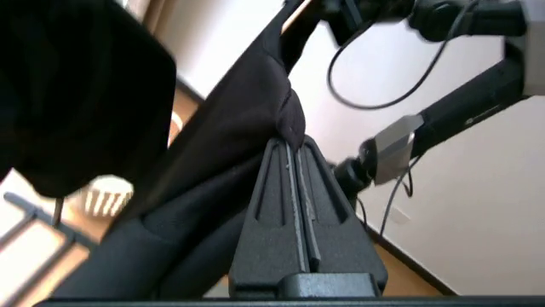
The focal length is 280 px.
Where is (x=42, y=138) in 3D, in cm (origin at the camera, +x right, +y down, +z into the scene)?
(-32.7, -2.3, 38.8)

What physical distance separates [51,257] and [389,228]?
1.778 meters

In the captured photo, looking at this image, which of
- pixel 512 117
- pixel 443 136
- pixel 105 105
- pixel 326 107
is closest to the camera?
pixel 105 105

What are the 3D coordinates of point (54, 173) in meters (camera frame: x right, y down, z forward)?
(-0.369, 0.032, 0.463)

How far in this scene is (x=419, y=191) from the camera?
1.548 m

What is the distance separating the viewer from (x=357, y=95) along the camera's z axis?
4.861ft

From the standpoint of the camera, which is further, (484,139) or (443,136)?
(484,139)

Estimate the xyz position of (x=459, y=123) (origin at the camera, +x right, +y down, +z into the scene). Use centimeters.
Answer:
(35.8, -6.0, 51.3)

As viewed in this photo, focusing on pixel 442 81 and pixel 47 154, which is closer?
pixel 47 154

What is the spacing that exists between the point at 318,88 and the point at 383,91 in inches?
13.62

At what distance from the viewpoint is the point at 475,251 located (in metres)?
1.634

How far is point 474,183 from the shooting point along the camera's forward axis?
4.600 feet

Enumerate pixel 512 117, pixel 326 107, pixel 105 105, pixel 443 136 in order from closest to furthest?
pixel 105 105
pixel 443 136
pixel 512 117
pixel 326 107

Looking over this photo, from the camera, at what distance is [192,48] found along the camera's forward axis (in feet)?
5.409

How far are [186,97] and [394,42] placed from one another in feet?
4.235

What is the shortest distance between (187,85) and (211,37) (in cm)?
40.4

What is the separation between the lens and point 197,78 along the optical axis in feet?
5.816

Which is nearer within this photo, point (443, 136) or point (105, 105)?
point (105, 105)

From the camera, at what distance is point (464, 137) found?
51.16 inches

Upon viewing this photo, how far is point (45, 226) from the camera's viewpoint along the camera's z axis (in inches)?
41.28

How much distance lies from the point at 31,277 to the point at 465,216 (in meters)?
2.025

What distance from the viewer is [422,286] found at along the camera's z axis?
6.126ft

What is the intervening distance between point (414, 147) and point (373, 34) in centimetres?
91.5
